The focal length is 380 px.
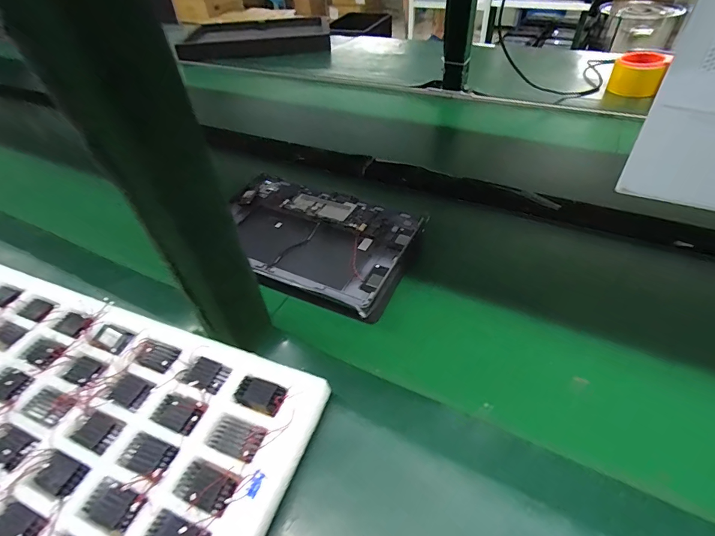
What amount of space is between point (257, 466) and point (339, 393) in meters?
0.086

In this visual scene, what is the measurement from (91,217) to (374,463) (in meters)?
1.405

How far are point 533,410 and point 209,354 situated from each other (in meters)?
0.364

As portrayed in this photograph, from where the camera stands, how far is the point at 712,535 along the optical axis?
0.241m

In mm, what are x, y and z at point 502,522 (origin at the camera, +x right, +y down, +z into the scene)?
(97, 170, 253)

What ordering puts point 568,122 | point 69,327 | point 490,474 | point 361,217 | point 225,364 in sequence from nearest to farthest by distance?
point 490,474
point 225,364
point 69,327
point 361,217
point 568,122

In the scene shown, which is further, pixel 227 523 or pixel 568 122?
pixel 568 122

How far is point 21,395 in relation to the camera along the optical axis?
322 mm

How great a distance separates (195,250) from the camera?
0.933ft

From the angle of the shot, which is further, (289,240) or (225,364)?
(289,240)

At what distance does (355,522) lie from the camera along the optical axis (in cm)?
26.2

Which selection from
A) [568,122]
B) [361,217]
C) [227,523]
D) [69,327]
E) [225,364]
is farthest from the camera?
[568,122]

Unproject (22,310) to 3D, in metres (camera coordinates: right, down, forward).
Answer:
(-0.351, 0.044, 0.396)

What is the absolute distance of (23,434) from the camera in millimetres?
303

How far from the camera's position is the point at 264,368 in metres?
0.324

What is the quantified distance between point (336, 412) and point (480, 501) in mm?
121

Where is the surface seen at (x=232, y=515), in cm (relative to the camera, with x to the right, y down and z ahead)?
(-8.2, 16.2, 24.8)

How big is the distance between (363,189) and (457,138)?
311 mm

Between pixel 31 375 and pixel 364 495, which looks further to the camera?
pixel 31 375

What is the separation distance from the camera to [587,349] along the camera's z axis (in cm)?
43.8

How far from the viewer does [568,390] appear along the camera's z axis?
435mm

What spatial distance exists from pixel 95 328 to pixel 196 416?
0.510 ft

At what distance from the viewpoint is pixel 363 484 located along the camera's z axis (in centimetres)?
27.8
